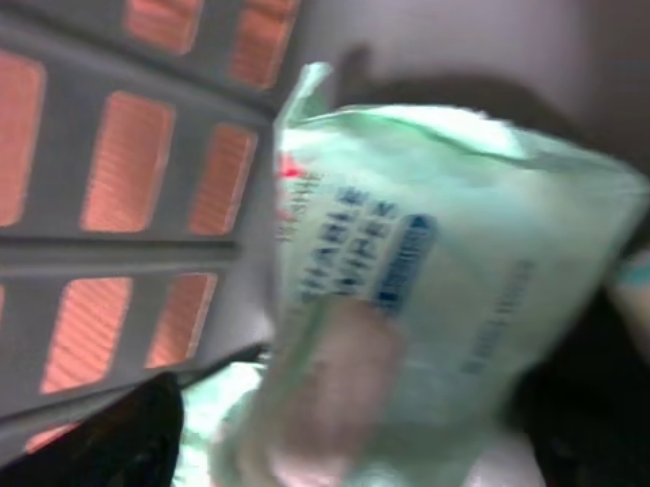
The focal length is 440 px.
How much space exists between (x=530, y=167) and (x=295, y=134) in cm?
4.1

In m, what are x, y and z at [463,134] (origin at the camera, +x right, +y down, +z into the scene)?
(0.024, -0.019, 0.074)

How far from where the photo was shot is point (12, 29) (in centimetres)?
6.4

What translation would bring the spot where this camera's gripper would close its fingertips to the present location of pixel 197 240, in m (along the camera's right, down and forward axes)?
(-0.035, -0.035, 0.010)

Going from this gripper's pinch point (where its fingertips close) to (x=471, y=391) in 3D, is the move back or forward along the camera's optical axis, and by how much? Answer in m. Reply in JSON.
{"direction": "back", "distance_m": 0.018}

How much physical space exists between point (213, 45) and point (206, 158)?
23 millimetres

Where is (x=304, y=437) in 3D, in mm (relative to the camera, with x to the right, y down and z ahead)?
(-4, 35, 78)

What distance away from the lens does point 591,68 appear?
0.087 meters

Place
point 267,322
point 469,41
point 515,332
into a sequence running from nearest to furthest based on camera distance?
point 515,332
point 469,41
point 267,322

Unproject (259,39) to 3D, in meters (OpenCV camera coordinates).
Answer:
(-0.014, -0.044, 0.096)

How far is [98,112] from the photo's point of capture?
0.077 m

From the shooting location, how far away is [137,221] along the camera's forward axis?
9.1 cm

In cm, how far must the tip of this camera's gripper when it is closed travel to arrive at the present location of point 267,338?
3.7

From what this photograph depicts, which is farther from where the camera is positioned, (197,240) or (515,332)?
(197,240)

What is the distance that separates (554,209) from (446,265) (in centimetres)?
2.0

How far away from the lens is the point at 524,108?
93 millimetres

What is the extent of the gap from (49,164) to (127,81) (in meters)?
0.019

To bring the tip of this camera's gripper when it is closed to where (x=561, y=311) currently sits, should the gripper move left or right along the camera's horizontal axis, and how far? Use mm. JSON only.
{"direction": "right", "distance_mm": 35}

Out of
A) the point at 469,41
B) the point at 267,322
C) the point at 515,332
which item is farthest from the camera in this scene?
the point at 267,322

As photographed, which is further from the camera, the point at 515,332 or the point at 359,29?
the point at 359,29

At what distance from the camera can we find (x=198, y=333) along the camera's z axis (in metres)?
0.117

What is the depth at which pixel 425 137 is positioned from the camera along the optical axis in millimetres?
76

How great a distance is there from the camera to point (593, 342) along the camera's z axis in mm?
81

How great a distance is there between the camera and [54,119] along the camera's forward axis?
73 mm

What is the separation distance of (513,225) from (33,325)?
87mm

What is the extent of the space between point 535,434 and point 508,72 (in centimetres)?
7.8
